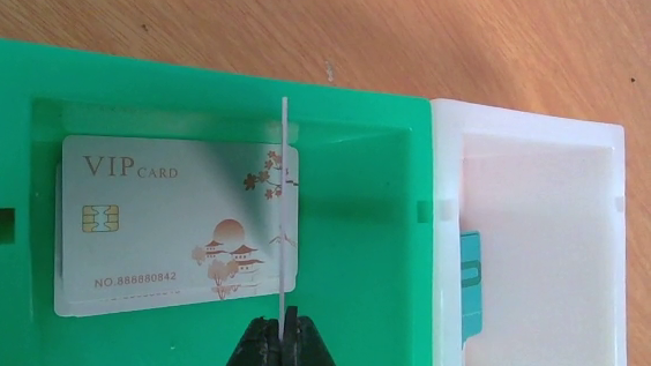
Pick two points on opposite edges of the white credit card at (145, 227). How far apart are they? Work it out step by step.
Real size: about 8.9 cm
Endpoints: (57, 225), (297, 232)
Apparent size = sqrt((297 - 57)^2 + (232 - 225)^2) = 240 px
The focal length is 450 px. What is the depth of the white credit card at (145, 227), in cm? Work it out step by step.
Depth = focal length * real size / apparent size = 450 * 8.9 / 240 = 16.7 cm
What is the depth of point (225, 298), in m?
0.172
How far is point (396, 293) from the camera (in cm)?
14.1
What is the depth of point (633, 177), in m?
0.364
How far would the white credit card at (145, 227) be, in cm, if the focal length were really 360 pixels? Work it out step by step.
Depth = focal length * real size / apparent size = 360 * 8.9 / 240 = 13.3 cm
